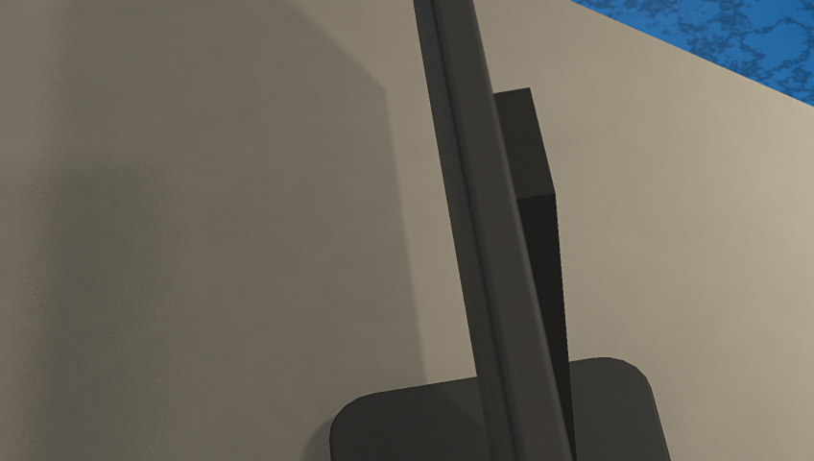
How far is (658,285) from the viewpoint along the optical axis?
85.0cm

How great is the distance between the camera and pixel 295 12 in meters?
1.06

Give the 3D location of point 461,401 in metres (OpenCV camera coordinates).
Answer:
(0.028, 0.090, 0.801)

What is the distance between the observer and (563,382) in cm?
59.8

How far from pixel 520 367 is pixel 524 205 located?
0.28 meters

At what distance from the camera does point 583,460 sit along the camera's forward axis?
0.77m

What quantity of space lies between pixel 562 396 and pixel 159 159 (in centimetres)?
44.2

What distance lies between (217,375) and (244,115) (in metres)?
0.21

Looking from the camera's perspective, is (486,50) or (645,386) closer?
(645,386)

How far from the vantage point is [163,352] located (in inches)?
33.97

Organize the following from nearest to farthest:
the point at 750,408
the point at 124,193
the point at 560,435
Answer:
the point at 560,435, the point at 750,408, the point at 124,193

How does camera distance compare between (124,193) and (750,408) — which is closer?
(750,408)

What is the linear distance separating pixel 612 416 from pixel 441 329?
0.12 metres

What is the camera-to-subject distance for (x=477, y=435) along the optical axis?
0.79 m

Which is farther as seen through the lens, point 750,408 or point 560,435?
point 750,408

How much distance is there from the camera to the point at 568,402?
0.61 metres

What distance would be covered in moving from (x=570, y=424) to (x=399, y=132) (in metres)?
0.38

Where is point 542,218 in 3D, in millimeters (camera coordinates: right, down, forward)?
(47, -4, 529)

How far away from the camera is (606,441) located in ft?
2.54

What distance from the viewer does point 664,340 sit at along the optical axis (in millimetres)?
824

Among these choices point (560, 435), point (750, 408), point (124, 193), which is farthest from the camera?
point (124, 193)

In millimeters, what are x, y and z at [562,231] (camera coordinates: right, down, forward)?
(91, 1, 887)

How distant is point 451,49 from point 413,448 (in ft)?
1.64
